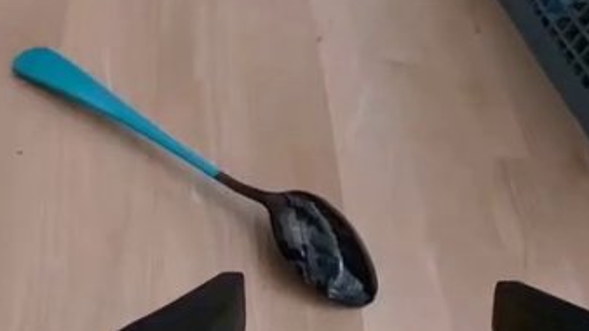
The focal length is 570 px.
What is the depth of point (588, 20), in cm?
38.6
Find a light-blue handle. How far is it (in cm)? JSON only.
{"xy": [42, 65], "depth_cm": 25.8}
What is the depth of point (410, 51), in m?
0.371
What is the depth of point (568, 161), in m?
0.372
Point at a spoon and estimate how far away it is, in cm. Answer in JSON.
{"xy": [318, 237], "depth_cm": 25.4}
